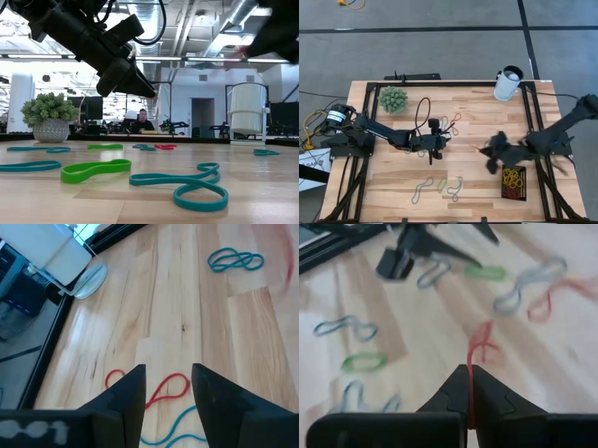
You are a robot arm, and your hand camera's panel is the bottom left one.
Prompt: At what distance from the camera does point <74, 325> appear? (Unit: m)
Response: I'd say 0.435 m.

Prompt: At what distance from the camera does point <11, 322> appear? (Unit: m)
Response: I'd say 3.126 m.

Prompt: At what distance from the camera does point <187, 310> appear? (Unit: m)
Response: I'd say 0.272 m.

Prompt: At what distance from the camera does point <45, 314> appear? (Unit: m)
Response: I'd say 2.917 m.

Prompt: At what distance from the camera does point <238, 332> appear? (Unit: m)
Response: I'd say 0.214 m.

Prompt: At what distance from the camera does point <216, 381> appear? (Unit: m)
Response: I'd say 0.081 m.

